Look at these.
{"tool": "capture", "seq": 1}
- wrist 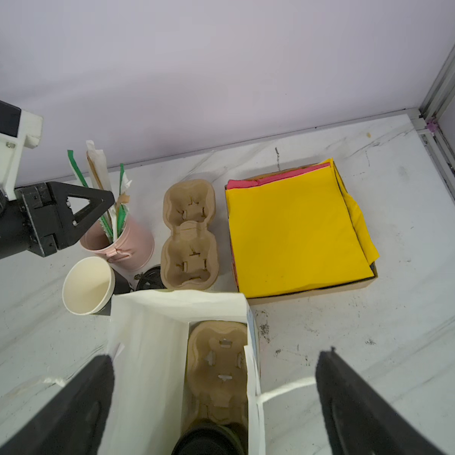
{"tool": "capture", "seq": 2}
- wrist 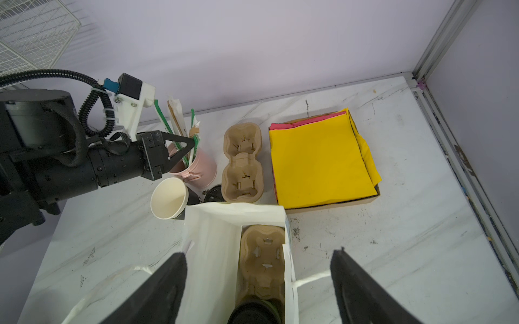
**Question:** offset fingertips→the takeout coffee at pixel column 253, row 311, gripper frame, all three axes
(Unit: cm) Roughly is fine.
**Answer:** Left: 0 cm, down: 23 cm and forward: 8 cm

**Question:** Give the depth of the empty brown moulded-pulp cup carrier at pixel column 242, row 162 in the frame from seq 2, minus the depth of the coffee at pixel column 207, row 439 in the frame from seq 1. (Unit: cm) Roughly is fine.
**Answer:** 18 cm

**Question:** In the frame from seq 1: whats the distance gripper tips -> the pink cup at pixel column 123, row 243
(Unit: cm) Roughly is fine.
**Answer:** Approximately 38 cm

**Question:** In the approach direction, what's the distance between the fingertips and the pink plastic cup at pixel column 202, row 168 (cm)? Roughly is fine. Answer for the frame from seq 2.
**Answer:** Approximately 34 cm

